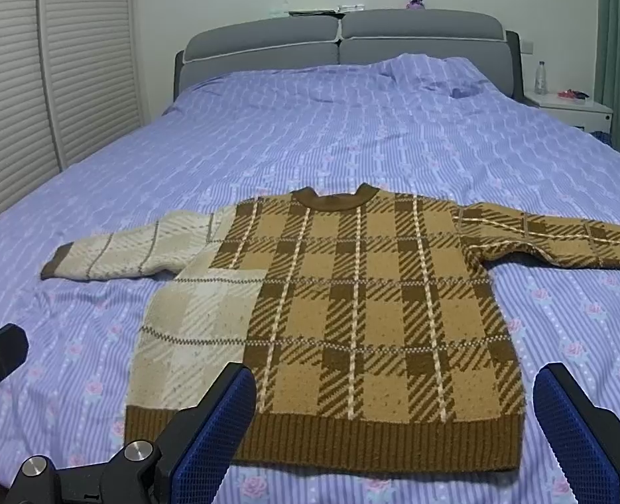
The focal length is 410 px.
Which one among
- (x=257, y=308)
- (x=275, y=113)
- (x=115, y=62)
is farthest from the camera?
(x=115, y=62)

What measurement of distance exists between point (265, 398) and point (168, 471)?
287 millimetres

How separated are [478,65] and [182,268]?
189.2 cm

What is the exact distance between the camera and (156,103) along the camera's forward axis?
251.9 centimetres

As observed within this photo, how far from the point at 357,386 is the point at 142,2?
281.3 cm

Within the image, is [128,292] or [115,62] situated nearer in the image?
[128,292]

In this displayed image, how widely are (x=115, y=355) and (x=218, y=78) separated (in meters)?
1.874

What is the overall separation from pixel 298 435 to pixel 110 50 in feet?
8.333

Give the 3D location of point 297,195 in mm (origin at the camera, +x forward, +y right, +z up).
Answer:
(657, -21, 90)

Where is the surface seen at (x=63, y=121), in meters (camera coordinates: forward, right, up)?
(1.784, -1.325, 0.660)

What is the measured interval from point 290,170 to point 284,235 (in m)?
0.246

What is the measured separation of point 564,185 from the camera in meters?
0.620

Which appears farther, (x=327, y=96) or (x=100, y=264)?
(x=327, y=96)

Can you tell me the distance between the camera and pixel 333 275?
1.584 feet

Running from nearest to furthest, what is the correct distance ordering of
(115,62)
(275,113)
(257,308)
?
(257,308), (275,113), (115,62)

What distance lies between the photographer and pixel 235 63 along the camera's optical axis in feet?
6.653

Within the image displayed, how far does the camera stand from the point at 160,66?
2392mm

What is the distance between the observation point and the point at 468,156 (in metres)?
0.770

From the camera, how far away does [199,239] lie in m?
0.585

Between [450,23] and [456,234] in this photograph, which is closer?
[456,234]

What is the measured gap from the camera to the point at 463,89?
144.0 cm

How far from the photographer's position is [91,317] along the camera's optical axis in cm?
49.4

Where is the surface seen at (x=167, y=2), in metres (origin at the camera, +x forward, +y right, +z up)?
(2.176, -1.002, 1.569)
